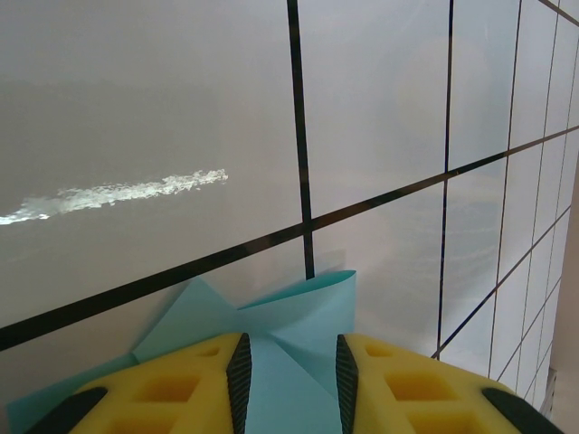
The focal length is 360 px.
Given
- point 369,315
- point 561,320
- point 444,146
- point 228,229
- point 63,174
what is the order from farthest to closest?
point 561,320 → point 444,146 → point 369,315 → point 228,229 → point 63,174

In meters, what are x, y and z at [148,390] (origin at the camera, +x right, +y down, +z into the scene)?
(-0.026, 0.032, 0.067)

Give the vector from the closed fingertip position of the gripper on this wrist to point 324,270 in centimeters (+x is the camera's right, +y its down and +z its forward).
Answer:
(1.1, -1.7, 2.4)

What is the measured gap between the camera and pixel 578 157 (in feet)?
1.438

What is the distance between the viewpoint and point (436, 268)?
7.18 inches

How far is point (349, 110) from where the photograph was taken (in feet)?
0.380

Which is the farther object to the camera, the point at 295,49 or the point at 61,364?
the point at 295,49

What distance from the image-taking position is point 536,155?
0.294m

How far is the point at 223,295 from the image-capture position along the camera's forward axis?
9.1 cm

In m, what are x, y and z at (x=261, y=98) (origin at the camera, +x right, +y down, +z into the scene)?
(-0.007, -0.031, 0.091)

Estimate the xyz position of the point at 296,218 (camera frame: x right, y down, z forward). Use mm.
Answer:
(2, 0, 105)

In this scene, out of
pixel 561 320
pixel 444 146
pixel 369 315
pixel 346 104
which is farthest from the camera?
pixel 561 320

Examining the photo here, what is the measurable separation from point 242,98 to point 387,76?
0.066 m

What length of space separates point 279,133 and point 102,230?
50 mm

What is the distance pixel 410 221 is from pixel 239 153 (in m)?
0.095

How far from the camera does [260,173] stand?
9.3 centimetres

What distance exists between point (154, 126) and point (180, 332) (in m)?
0.047

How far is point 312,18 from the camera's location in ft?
0.324

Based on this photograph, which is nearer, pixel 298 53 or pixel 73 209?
pixel 73 209

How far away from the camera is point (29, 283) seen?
0.061m

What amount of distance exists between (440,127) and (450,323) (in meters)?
0.116

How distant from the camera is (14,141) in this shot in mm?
57

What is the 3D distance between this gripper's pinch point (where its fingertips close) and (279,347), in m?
0.014

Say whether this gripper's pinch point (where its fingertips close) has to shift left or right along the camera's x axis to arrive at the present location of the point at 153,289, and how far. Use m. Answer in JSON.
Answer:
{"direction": "left", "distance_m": 0.031}

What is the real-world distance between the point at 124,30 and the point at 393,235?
118 mm

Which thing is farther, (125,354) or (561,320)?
(561,320)

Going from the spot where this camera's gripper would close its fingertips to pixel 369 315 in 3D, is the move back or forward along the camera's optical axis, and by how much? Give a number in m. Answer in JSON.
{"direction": "forward", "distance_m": 0.049}
